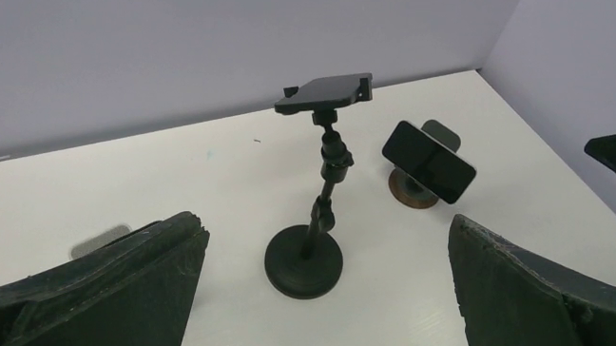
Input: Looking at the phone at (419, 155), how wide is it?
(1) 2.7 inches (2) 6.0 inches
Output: (1) 2.7 inches
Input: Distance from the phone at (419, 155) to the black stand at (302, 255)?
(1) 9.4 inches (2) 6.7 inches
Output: (1) 9.4 inches
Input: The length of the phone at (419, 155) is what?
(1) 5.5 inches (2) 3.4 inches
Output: (1) 5.5 inches
